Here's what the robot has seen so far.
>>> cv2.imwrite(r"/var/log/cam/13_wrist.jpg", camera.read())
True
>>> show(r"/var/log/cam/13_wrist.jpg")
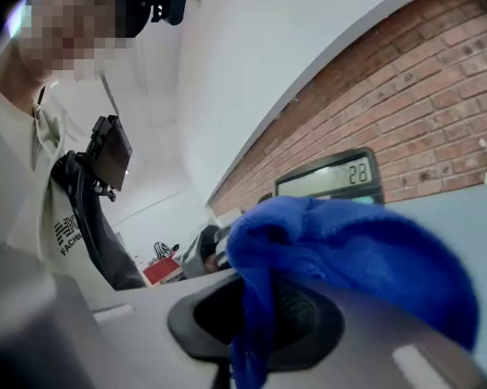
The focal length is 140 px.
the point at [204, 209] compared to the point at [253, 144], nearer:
point at [253, 144]
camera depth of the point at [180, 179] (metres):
3.80
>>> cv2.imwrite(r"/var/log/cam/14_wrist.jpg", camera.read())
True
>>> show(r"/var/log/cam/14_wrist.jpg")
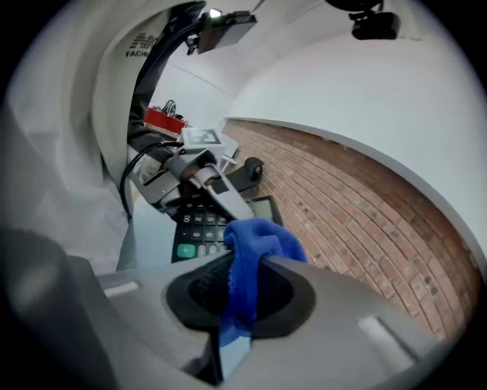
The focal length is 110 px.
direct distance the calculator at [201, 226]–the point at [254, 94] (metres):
2.51
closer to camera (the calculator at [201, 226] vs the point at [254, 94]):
calculator at [201, 226]
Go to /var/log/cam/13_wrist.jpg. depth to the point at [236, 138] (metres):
1.06
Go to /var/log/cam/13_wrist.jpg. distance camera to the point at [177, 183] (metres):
3.74
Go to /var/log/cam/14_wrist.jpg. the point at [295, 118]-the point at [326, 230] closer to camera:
point at [326, 230]
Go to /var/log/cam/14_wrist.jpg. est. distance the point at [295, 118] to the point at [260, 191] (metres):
0.71
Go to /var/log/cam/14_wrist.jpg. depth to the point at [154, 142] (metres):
0.16
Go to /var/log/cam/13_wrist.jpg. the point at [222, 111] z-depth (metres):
1.05
